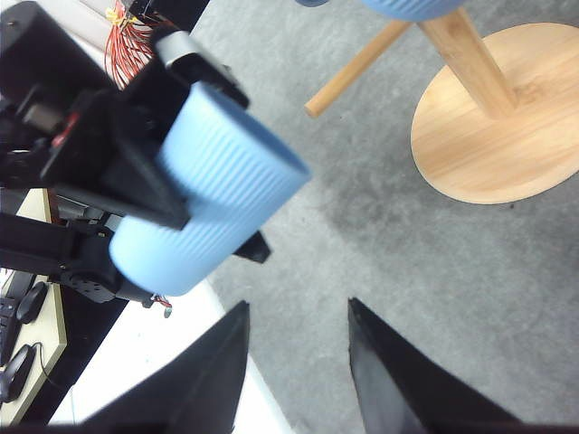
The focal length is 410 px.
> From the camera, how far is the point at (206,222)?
21.2 cm
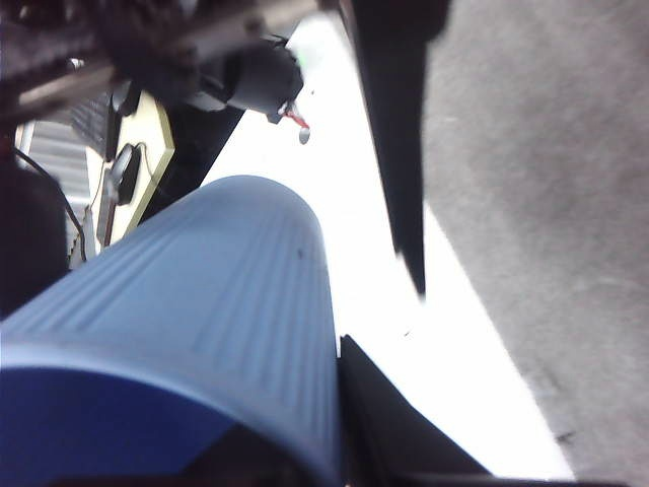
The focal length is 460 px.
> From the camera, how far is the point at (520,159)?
25.1 cm
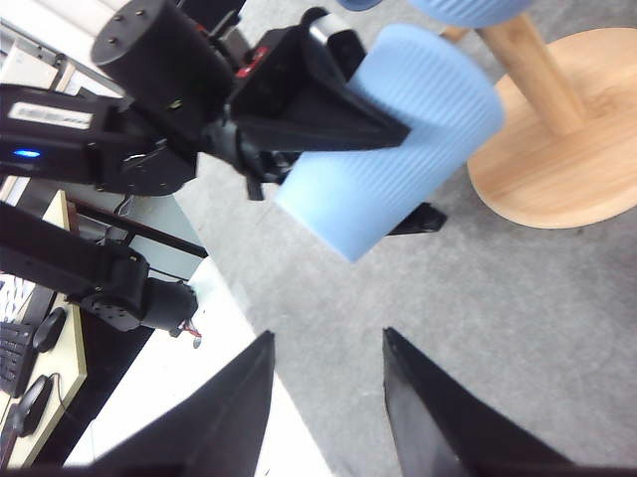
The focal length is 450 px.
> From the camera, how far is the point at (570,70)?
32.1 cm
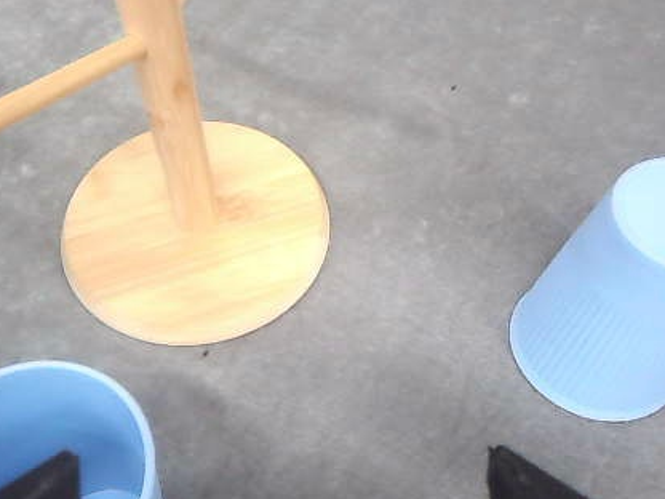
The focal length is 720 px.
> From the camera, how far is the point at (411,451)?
33.9 cm
